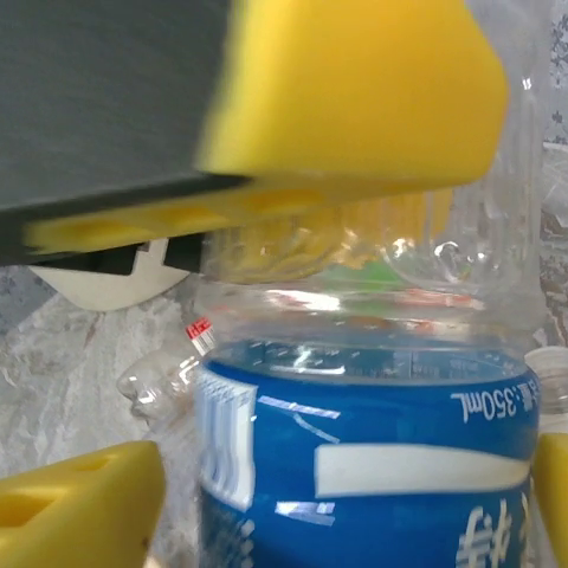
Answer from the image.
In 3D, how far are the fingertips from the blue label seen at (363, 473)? About 0.031m straight-line.
